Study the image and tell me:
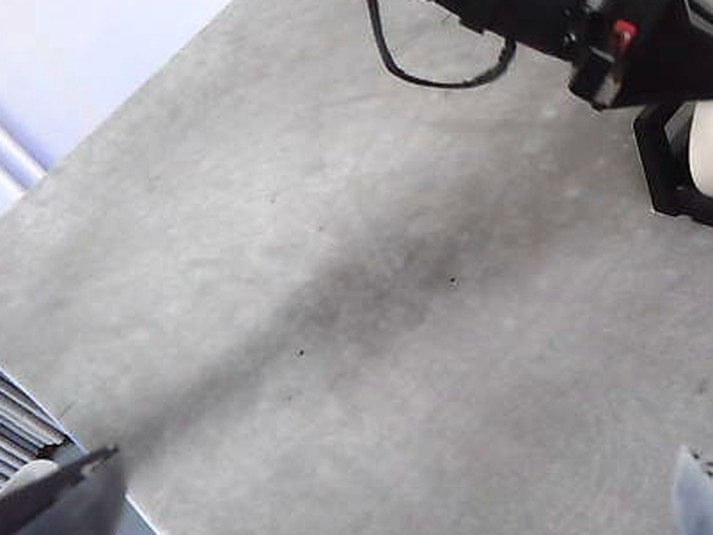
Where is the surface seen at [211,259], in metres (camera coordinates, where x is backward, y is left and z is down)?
(-0.698, 0.123, -0.006)

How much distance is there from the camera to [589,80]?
0.359 metres

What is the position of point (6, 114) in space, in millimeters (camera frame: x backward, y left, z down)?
(-1441, 594, -260)

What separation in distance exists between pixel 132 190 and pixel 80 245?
0.244 feet

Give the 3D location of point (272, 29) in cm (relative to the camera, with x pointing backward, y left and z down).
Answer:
(-91.5, 9.2, -26.3)

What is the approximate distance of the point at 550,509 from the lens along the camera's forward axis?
42.1 cm

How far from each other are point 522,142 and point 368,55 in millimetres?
237

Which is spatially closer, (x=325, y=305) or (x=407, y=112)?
(x=325, y=305)

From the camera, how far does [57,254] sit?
811 mm

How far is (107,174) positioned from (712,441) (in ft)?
2.194

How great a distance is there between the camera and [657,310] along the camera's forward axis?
46.9 centimetres

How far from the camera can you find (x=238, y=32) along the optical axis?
944 mm

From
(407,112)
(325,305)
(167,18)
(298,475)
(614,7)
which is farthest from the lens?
(167,18)

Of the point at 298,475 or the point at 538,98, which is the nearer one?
the point at 298,475

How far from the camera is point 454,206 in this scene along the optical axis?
60.7cm

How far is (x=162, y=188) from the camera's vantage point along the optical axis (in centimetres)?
80.5

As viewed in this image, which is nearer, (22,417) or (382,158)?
(382,158)

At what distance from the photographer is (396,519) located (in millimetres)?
460

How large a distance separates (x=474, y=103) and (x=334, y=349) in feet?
0.824

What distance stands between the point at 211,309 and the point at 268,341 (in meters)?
0.075

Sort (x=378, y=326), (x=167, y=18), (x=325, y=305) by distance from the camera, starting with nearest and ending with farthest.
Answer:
(x=378, y=326)
(x=325, y=305)
(x=167, y=18)

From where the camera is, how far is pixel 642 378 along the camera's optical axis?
44.5 centimetres

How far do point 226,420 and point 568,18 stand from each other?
1.195 feet
